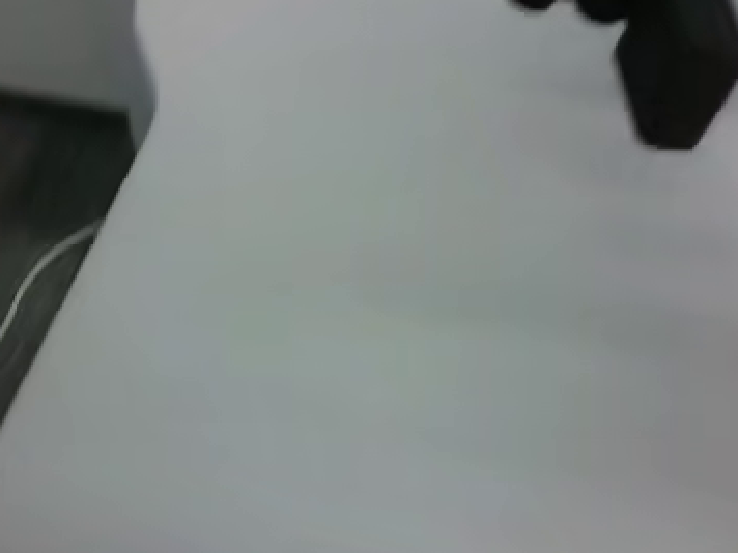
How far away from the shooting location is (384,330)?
30.6 centimetres

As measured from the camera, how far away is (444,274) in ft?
1.044

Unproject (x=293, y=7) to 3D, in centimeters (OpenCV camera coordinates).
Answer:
(-2.3, -8.2, 38.9)

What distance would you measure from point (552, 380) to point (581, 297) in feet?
0.090

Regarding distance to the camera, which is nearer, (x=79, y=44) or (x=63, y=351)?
(x=63, y=351)

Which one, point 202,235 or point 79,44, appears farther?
point 79,44

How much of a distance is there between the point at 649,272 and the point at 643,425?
47mm

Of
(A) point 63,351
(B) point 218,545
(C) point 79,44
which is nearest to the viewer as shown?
(B) point 218,545

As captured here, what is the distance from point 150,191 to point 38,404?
73 millimetres

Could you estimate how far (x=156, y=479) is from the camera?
0.909ft

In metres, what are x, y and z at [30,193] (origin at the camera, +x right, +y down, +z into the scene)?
(-0.379, -0.093, 1.397)

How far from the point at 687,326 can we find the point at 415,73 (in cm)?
11.3

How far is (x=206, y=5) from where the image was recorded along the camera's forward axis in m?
0.390

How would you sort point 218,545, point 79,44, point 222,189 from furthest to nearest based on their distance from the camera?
point 79,44, point 222,189, point 218,545

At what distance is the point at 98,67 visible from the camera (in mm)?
1347

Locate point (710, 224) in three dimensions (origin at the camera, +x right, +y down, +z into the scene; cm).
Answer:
(8.7, -1.3, 33.0)

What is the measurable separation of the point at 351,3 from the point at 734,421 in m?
0.178

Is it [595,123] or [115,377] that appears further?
[595,123]

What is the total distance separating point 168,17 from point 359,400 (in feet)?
0.509

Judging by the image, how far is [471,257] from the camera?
0.322m

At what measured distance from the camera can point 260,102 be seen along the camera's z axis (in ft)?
1.184

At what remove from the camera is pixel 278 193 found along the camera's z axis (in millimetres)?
337

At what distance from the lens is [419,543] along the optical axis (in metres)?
0.267
